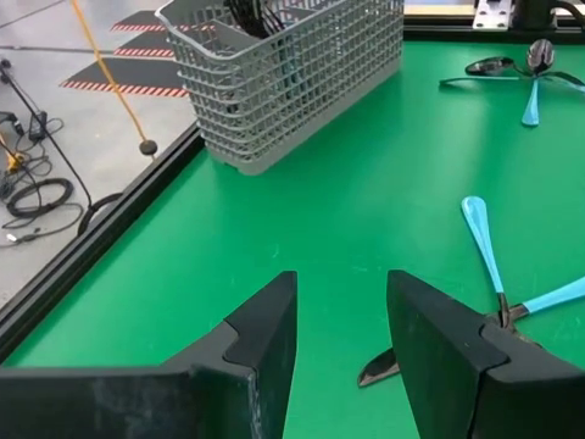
How far away does the spot at pixel (110, 393) sit from the point where this was shot?

~3.6 cm.

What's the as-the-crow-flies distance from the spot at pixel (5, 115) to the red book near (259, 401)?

No red book visible.

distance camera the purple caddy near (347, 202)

No purple caddy in this image.

